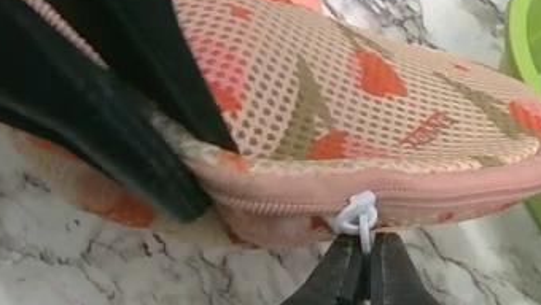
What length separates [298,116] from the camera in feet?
0.529

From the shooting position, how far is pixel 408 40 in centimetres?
38.2

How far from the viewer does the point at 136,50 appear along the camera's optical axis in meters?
0.112

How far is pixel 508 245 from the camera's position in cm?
33.5

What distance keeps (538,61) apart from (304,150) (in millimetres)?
261

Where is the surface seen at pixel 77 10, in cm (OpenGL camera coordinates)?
(-2.7, 2.1, -10.8)

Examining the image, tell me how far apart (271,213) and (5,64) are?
0.058 m

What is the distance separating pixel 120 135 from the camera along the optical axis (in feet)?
0.377

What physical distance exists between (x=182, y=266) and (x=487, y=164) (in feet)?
0.597

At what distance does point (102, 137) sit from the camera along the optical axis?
0.114 metres

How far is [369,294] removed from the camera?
0.388 ft

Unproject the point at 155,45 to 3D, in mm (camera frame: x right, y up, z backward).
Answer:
(-17, 17, -113)

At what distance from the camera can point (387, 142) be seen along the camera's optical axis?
16.4cm

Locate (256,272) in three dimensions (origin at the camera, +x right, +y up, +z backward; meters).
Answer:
(-0.005, -0.053, -0.313)

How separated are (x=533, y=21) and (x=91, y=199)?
0.817 feet

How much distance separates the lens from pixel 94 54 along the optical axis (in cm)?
11.5

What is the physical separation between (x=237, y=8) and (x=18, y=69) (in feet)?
0.263
